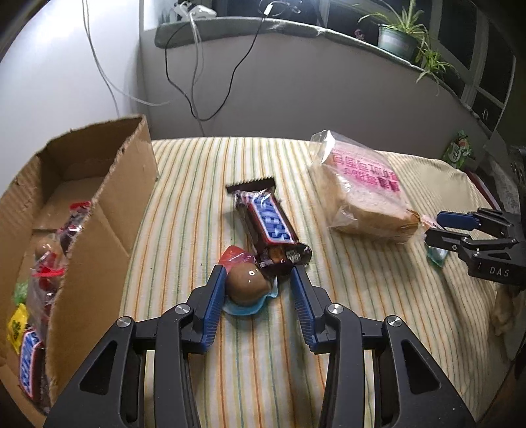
<question>Check whether the width of the brown egg located at (245, 284) is under 0.0092 metres.
(1) No
(2) Yes</question>
<answer>1</answer>
<question>Is it the brown egg located at (245, 284) or the cardboard box located at (103, 164) that's closer to the camera?
(1) the brown egg
(2) the cardboard box</question>
<answer>1</answer>
